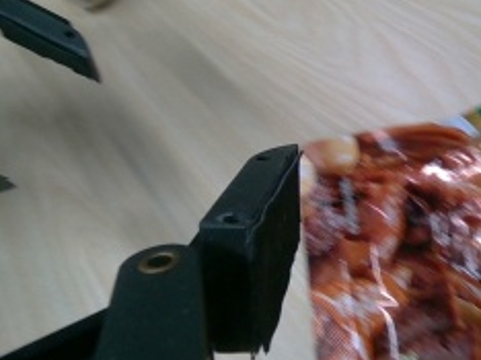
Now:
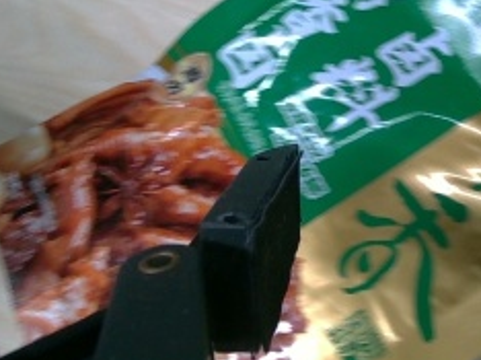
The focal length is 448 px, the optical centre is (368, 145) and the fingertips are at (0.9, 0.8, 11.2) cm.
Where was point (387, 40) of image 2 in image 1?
out of view
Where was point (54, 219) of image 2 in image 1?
[357, 223]
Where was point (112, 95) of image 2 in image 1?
[419, 131]
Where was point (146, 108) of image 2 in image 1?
[463, 157]
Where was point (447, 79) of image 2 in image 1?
out of view
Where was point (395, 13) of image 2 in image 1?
out of view
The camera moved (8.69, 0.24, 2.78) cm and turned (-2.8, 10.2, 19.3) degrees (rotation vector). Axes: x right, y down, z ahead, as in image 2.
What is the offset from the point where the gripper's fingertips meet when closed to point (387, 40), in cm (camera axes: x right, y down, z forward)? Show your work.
In image 1: out of view, so can't triangulate
Depth ~ 15.3 cm
Right of the camera = (x - centre x) * depth / focal length = (387 - 368) * 15.3 / 448 = 0.6 cm
Down from the camera = (y - centre y) * depth / focal length = (40 - 145) * 15.3 / 448 = -3.6 cm
Offset = (right, down, depth) - fingertips = (0.6, -3.6, 15.3) - (0.9, 0.8, 11.2) = (-0.3, -4.4, 4.1) cm
Is that point where the fingertips would close? no
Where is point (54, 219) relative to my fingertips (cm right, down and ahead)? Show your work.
In image 1: (357, 223)
Lens distortion: small
Without the rotation = (357, 223) rotated by (2.8, -10.2, -19.3) degrees = (301, 215)
Disparity in x = 301 - 54 = 247 px
Pixels from centre = 301 - 368 = -67 px
Depth = (focal length * move right - pixels from centre * move ahead) / disparity = (448 * 8.69 - (-67) * 2.78) / 247 = (3893.12 - (-186.26)) / 247 = 4079.38 / 247 = 16.5 cm
Right of the camera = (x - centre x) * depth / focal length = (54 - 368) * 16.5 / 448 = -11.6 cm
Down from the camera = (y - centre y) * depth / focal length = (219 - 145) * 16.5 / 448 = 2.7 cm
Offset = (right, down, depth) - fingertips = (-11.6, 2.7, 16.5) - (0.9, 0.8, 11.2) = (-12.5, 1.9, 5.3) cm
Is that point where the fingertips would close? no
